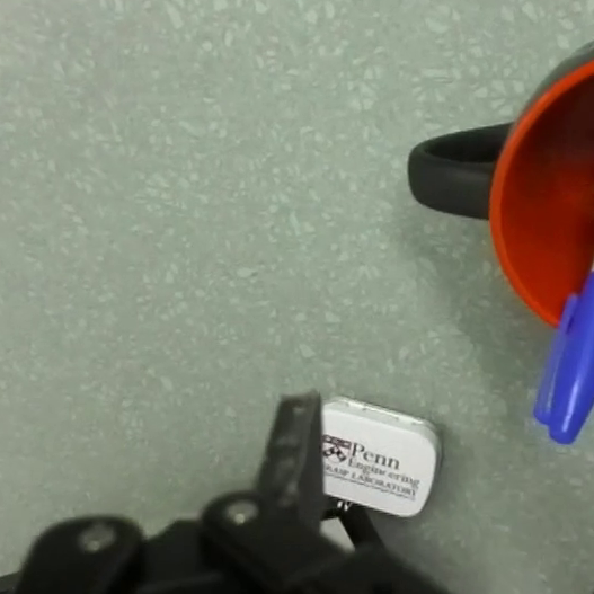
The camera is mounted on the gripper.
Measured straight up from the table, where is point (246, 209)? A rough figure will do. It's 0cm up.
